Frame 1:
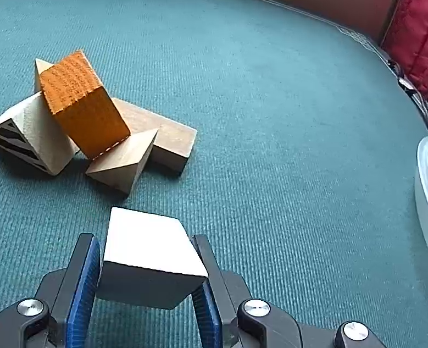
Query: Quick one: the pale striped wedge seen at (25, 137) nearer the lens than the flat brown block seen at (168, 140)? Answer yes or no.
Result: Yes.
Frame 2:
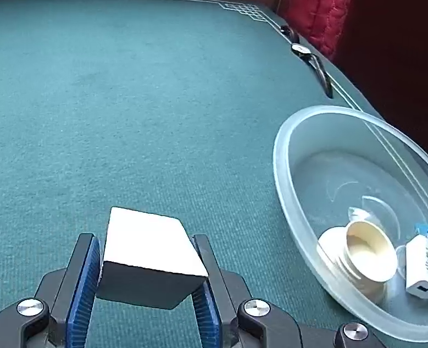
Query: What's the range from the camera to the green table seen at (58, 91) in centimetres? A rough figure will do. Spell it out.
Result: Twenty-seven centimetres.
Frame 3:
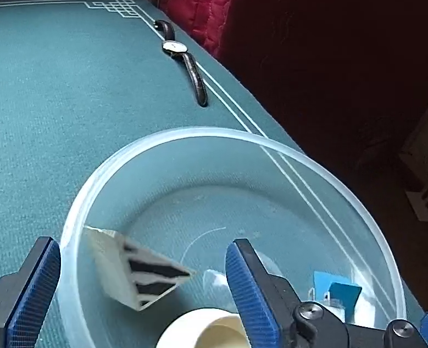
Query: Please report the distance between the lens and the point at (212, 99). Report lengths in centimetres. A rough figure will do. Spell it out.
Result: Thirty-five centimetres.
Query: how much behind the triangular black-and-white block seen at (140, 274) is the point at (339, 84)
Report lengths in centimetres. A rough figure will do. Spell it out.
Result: Fifty-one centimetres.
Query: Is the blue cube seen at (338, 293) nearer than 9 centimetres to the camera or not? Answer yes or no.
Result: No.
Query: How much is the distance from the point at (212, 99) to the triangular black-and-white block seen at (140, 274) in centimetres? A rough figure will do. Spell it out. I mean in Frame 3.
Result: Twenty-four centimetres.
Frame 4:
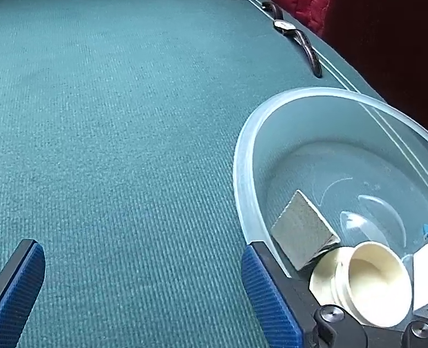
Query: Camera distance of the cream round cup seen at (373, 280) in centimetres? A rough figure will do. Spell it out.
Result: Eighteen centimetres.
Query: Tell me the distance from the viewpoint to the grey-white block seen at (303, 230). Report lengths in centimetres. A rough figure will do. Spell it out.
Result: Seventeen centimetres.
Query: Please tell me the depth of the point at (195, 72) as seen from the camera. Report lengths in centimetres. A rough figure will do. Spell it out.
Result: Thirty centimetres.
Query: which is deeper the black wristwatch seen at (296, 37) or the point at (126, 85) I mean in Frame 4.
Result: The black wristwatch seen at (296, 37).
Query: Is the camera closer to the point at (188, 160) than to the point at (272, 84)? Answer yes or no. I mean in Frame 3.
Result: Yes.
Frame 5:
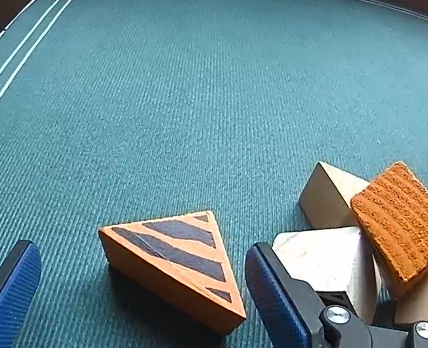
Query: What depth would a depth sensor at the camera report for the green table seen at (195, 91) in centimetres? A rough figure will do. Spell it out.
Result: Twenty-two centimetres.
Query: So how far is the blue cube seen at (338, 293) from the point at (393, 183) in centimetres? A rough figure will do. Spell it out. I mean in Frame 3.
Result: One hundred seventy-nine centimetres.
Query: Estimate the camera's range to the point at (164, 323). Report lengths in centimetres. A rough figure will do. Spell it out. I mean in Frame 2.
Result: Seventeen centimetres.
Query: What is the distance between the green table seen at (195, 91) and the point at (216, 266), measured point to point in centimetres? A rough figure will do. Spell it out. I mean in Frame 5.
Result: Fourteen centimetres.
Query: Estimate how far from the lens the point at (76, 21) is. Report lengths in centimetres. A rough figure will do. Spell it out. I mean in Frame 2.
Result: Thirty-seven centimetres.
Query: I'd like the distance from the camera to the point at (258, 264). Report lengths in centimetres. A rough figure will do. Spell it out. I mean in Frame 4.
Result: Eleven centimetres.
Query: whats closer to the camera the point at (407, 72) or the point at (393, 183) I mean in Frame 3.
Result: The point at (407, 72).
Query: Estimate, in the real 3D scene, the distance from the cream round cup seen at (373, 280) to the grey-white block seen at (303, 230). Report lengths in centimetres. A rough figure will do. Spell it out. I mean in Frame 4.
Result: Six centimetres.
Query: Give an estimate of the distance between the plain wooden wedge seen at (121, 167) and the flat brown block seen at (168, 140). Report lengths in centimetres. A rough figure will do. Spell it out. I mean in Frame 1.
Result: Four centimetres.
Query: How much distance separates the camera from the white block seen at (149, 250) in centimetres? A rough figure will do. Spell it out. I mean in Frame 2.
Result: Ten centimetres.
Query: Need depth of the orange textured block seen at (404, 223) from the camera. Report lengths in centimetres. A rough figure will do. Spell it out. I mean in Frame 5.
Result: Twelve centimetres.
